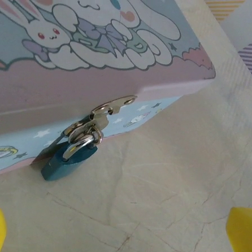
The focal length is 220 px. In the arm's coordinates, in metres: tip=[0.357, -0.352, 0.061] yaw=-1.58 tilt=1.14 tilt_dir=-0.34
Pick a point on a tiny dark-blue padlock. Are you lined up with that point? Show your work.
Tiny dark-blue padlock: pixel (67, 163)
Going straight down, the gripper lands at: (73, 234)
Offset right in the image ≈ -0.018 m
Offset up in the image ≈ 0.028 m
Image right, in the arm's axes = (cos(yaw), sin(yaw)) = (cos(-1.58), sin(-1.58)) = (-0.009, -1.000)
Image up, in the arm's axes = (-sin(yaw), cos(yaw)) = (1.000, -0.009)
Move = offset right × image right + offset up × image up = -0.018 × (-0.009, -1.000) + 0.028 × (1.000, -0.009) = (0.028, 0.018) m
Target = tip + move = (0.357, -0.352) + (0.028, 0.018) = (0.385, -0.334) m
Length of the move = √(0.028² + 0.018²) = 0.033 m
Lined up (within 0.02 m)? 0.033 ≥ 0.02, so no
